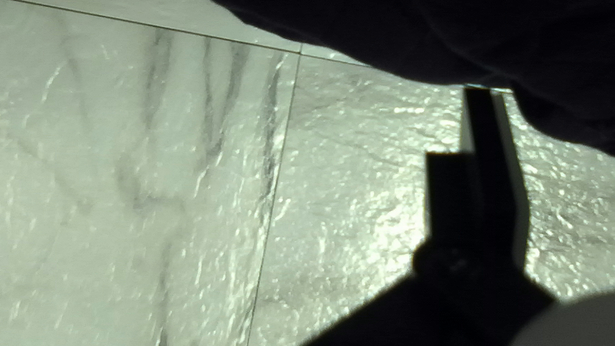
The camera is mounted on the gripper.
Query: Along the viewing direction, how far away is point (34, 72), in centimeters? Round it. Answer in JSON.
Result: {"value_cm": 24}
Query: Is point (466, 163) further back in the scene than point (264, 56)? Answer in JSON.
Result: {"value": false}
Query: depth check: point (533, 300) beyond point (510, 63)? Answer in JSON.
Result: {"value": false}
Query: How far into the scene is point (531, 217), counting from the camera, in centimeters? Round it. Answer in JSON.
Result: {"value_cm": 29}
Query: Point (531, 217) and point (533, 300): distance, in centimeters? Round it. Answer in JSON.
Result: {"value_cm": 21}
